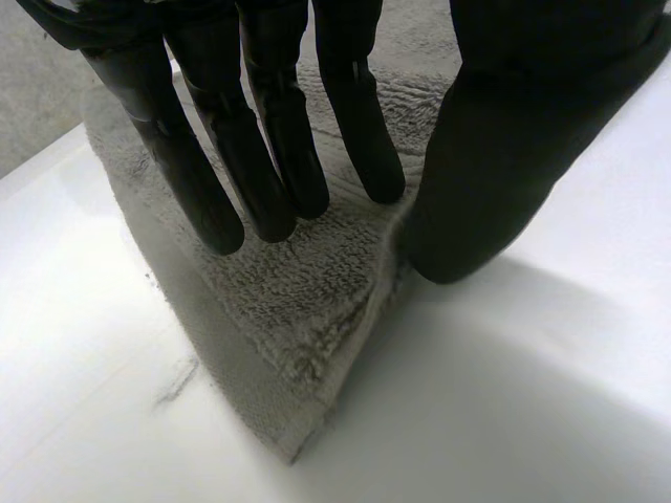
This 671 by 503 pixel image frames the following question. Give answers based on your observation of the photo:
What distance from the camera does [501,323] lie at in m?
0.185

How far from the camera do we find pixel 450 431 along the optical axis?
16.4 cm

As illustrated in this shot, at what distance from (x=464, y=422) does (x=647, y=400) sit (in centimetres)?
6.6

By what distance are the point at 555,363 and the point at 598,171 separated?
0.112 metres

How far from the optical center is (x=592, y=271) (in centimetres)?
18.5

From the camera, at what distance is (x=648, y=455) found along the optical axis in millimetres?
142

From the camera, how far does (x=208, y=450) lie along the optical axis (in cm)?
19.6

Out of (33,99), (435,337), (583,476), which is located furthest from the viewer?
(33,99)

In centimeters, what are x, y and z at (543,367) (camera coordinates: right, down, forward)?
(8.5, 4.6, 16.8)

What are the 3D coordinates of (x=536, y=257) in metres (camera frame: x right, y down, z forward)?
(0.097, 0.001, 0.198)

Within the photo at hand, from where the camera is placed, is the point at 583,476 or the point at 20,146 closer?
the point at 583,476

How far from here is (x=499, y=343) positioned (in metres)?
0.179

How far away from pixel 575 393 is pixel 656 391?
0.027 m

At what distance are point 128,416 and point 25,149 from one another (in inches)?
19.55

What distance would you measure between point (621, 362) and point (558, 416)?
3.4 centimetres

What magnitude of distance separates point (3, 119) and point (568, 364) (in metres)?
0.664

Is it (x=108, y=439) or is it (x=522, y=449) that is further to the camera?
(x=108, y=439)

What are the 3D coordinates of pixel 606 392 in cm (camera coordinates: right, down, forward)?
(10.4, 5.3, 15.7)

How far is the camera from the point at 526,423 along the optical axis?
0.158 metres

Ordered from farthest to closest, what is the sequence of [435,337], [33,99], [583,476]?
1. [33,99]
2. [435,337]
3. [583,476]

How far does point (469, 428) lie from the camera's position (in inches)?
6.41

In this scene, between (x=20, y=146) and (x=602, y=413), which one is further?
(x=20, y=146)

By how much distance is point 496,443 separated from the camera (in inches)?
6.17
